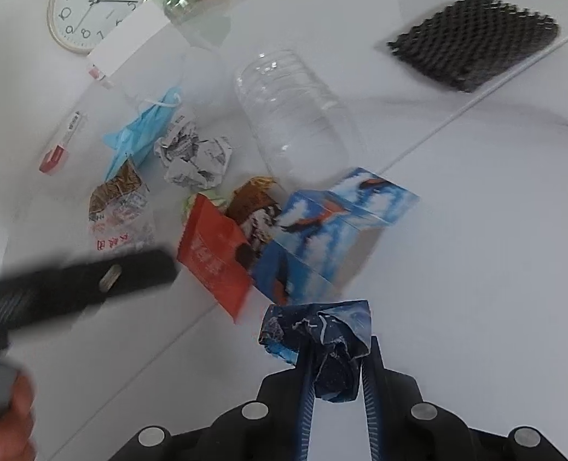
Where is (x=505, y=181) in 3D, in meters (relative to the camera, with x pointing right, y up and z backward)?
(0.129, 0.033, -0.168)

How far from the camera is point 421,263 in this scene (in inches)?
6.83

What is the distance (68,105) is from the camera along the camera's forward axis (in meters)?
0.721

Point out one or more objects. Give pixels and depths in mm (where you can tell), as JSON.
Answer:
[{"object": "white round table", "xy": [529, 242], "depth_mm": 147}, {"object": "wall clock", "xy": [98, 1]}, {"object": "small red-and-white box", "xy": [62, 145], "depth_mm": 597}, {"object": "crumpled dark blue wrapper", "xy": [324, 336], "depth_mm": 104}]

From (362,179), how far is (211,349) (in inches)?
5.91

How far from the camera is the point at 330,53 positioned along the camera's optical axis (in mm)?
294

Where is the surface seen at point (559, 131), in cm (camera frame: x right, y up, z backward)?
(17.6, 7.2, -16.0)

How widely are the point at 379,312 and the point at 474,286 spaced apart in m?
0.054

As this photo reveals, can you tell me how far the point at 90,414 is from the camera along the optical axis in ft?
0.839

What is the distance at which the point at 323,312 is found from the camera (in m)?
0.111

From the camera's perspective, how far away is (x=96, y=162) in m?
0.453

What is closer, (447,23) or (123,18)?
(447,23)

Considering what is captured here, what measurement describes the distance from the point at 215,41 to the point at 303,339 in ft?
1.533

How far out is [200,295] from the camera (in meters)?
0.239

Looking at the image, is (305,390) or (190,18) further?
(190,18)

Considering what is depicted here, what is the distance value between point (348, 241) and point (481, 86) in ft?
0.528

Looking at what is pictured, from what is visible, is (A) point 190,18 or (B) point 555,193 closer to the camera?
(B) point 555,193

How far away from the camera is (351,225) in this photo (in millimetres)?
162
